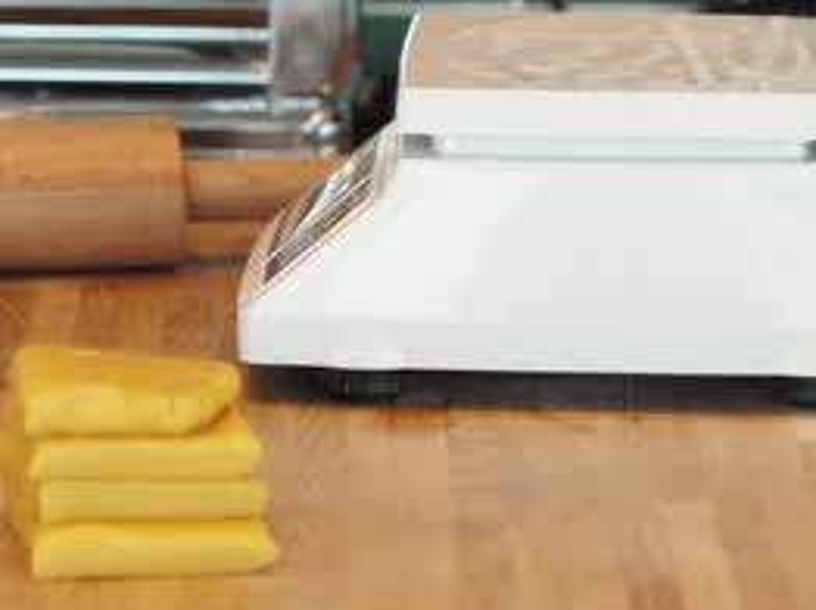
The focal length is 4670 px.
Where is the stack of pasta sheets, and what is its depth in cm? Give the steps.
Position in the image: (132, 465)
Opposite edges: (1, 412), (278, 549)
Apparent size = √((278 - 1)² + (549 - 412)²) = 309 px
True size ≈ 11.8 cm
Distance = focal length × true size / apparent size = 4670 × 11.8 / 309 = 178.3 cm
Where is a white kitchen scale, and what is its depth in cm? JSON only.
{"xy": [596, 216], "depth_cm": 198.3}
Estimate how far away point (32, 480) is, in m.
1.790
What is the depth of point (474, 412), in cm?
201.2
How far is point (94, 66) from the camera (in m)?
2.532
